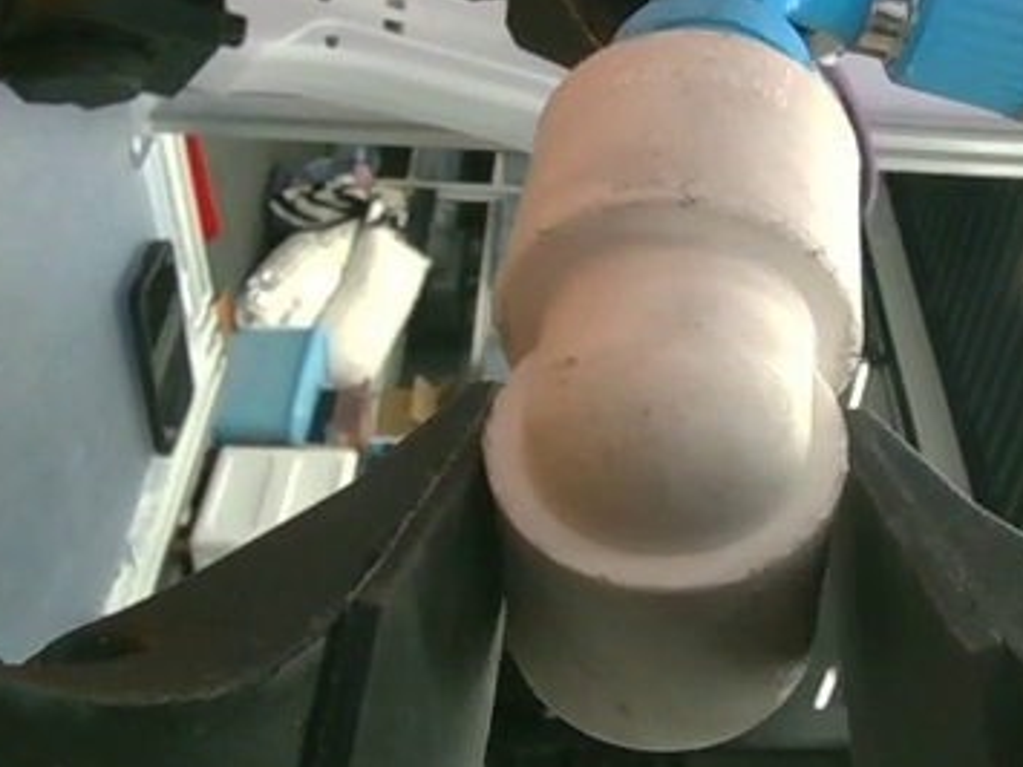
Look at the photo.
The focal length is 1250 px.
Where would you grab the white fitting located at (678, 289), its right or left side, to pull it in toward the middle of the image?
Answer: left
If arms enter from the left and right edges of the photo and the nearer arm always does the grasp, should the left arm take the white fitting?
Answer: no
